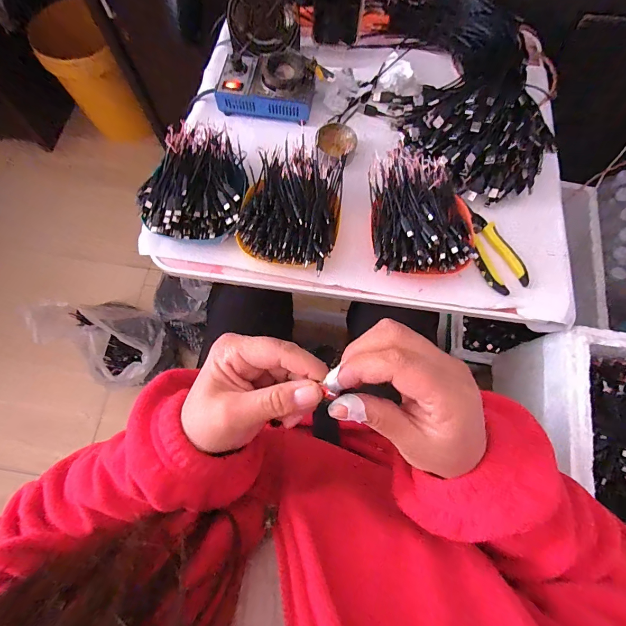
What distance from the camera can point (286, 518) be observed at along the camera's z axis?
10.11 inches

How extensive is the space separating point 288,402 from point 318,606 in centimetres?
11.1

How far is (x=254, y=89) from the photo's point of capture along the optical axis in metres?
0.540

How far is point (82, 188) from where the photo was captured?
3.891ft

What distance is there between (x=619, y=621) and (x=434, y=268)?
35.3 centimetres

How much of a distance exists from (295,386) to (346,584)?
4.81 inches

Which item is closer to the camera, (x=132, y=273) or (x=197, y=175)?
(x=197, y=175)

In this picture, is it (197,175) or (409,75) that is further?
(409,75)

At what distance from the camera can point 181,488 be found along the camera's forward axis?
0.227m

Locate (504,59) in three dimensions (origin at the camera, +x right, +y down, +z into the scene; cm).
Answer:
(28.5, -37.7, 51.2)

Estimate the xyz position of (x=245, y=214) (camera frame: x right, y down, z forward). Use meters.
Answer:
(-0.090, -0.130, 0.455)

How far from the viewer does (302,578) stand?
20.7 centimetres

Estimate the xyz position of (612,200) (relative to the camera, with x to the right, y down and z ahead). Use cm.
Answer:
(73.9, -27.9, 85.0)

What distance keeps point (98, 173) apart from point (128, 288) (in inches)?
16.22

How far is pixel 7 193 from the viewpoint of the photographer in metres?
1.106

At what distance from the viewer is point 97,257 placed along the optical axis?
1.257 meters

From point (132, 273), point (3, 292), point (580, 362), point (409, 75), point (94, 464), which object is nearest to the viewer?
point (94, 464)

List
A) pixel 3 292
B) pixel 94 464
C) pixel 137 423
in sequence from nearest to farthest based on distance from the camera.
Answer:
pixel 137 423, pixel 94 464, pixel 3 292

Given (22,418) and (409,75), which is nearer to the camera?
(409,75)

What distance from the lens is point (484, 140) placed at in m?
0.482

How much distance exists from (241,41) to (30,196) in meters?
0.986

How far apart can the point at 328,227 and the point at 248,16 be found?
39.2 cm

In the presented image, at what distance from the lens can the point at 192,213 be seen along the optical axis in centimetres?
44.5
